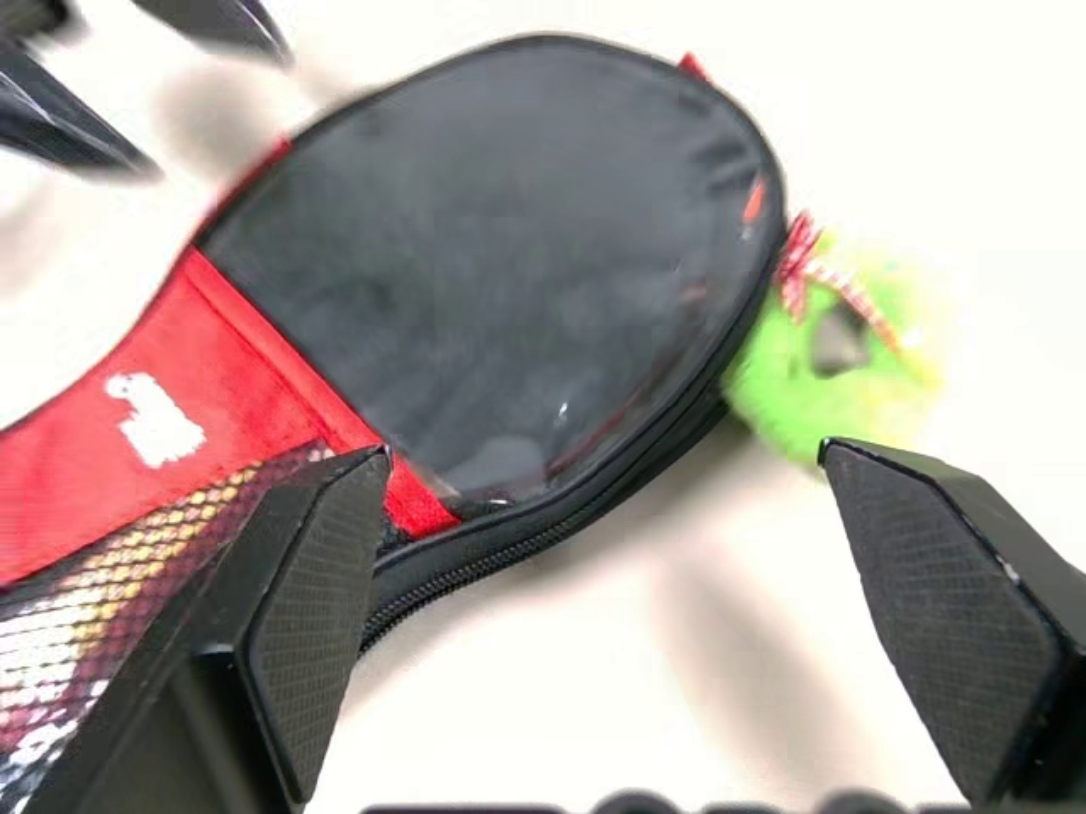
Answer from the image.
**Is the black fabric seen at [503, 250] broader than 9.7 centimetres? Reply YES or NO.**
YES

**In the wrist camera image, does the black fabric seen at [503, 250] need to be moved right or left to be at the green fuzzy charm?**
right

**Ignoring horizontal offset, is the black fabric seen at [503, 250] down or up from the green fuzzy charm in the frame?**
up

